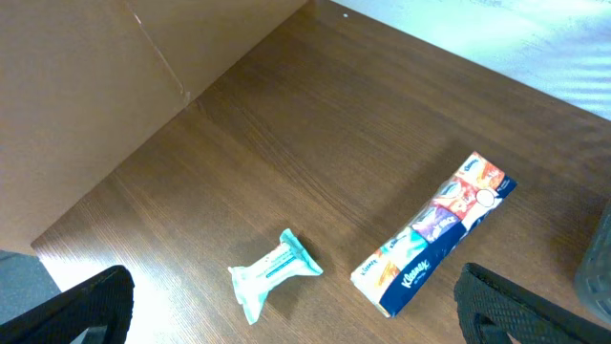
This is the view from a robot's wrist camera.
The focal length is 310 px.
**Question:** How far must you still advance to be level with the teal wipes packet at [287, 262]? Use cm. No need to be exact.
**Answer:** Roughly 27 centimetres

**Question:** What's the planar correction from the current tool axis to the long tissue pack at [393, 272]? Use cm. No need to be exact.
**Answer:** Right 11 centimetres; down 22 centimetres

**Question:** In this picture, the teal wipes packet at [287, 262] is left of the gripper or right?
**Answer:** Left

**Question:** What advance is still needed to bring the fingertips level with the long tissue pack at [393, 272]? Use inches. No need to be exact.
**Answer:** Roughly 9 inches

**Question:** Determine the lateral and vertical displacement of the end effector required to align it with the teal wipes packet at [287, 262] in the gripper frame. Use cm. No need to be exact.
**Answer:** Left 3 centimetres; down 23 centimetres

